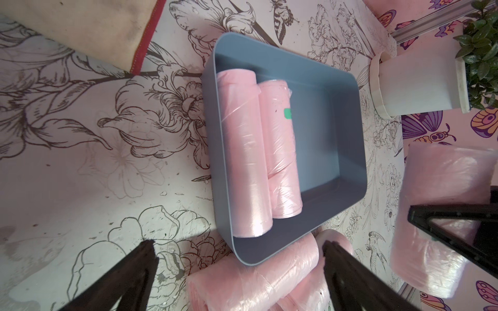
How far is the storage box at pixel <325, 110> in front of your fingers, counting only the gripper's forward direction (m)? 0.23
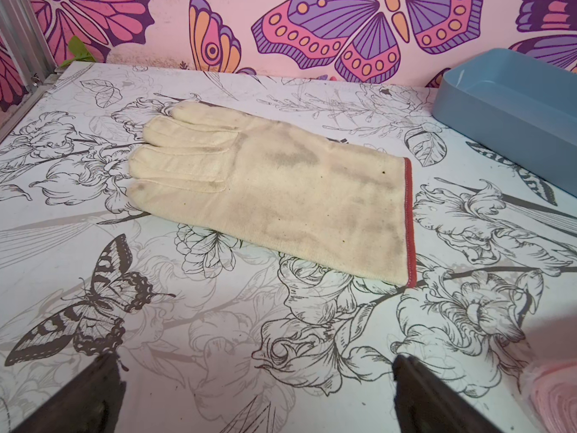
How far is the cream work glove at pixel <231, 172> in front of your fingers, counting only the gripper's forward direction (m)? 0.16
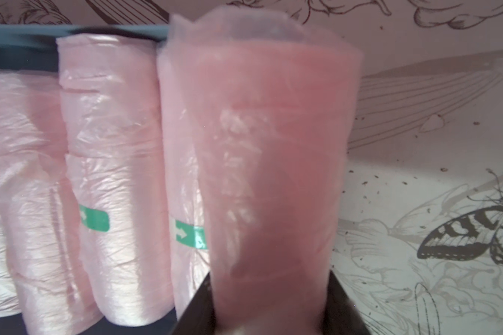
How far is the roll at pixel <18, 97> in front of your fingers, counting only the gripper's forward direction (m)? 0.05
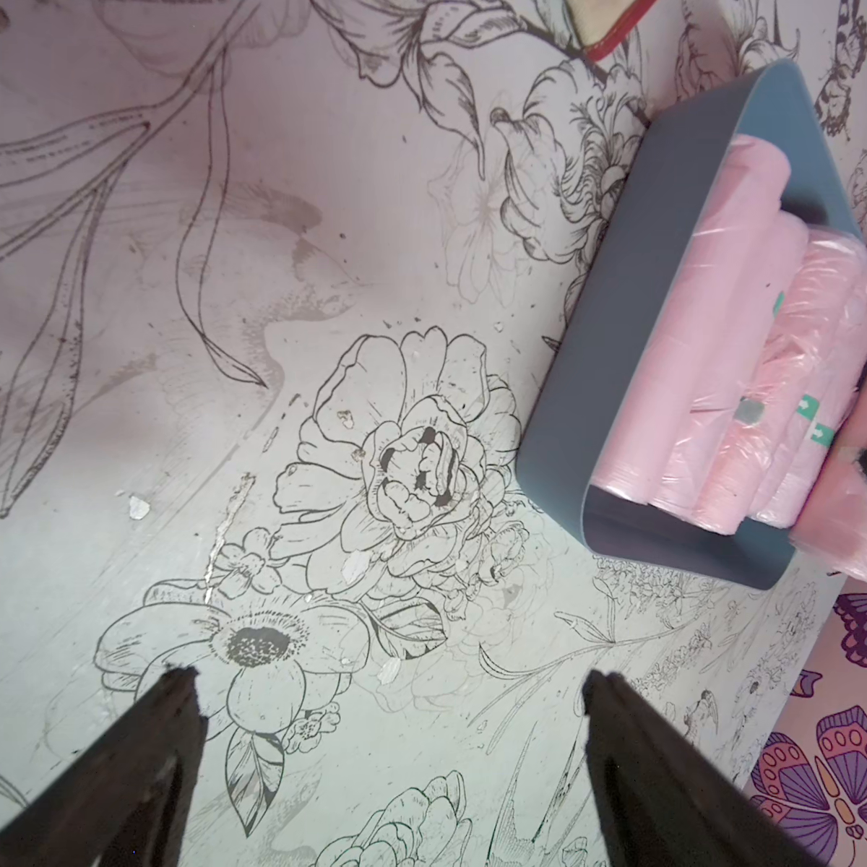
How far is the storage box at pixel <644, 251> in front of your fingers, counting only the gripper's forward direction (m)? 0.13
